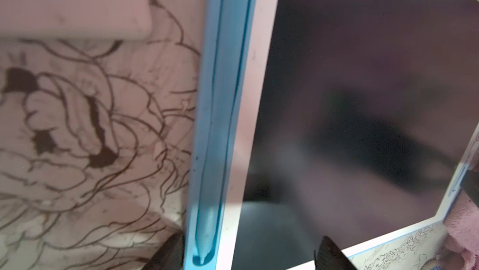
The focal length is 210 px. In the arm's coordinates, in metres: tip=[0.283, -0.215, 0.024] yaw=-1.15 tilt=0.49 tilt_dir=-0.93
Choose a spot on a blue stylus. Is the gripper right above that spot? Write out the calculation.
Blue stylus: at (206, 211)
Spot straight below the gripper: (243, 232)
Error right in the picture ≈ -0.016 m
Error up in the picture ≈ 0.018 m
Picture right, in the arm's axes = (cos(yaw), sin(yaw)) = (cos(-1.15), sin(-1.15)) = (0.408, -0.913)
Picture up, in the arm's axes = (-sin(yaw), cos(yaw)) = (0.913, 0.408)
Move = error right * picture right + error up * picture up = -0.016 * (0.408, -0.913) + 0.018 * (0.913, 0.408) = (0.010, 0.022) m
Target = tip + move = (0.283, -0.215) + (0.010, 0.022) = (0.293, -0.193) m
Length of the move = sqrt(0.010^2 + 0.022^2) = 0.024 m
Lined up (within 0.02 m)? 0.024 >= 0.02, so no
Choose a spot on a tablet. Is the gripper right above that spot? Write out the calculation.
Tablet: at (364, 46)
Spot straight below the gripper: (243, 232)
Error right in the picture ≈ 0.060 m
Error up in the picture ≈ 0.080 m
Picture right, in the arm's axes = (cos(yaw), sin(yaw)) = (cos(-1.15), sin(-1.15)) = (0.408, -0.913)
Picture up, in the arm's axes = (-sin(yaw), cos(yaw)) = (0.913, 0.408)
Move = error right * picture right + error up * picture up = 0.060 * (0.408, -0.913) + 0.080 * (0.913, 0.408) = (0.098, -0.022) m
Target = tip + move = (0.283, -0.215) + (0.098, -0.022) = (0.381, -0.237) m
Length of the move = sqrt(0.098^2 + (-0.022)^2) = 0.100 m
Lined up (within 0.02 m)? 0.100 >= 0.02, so no
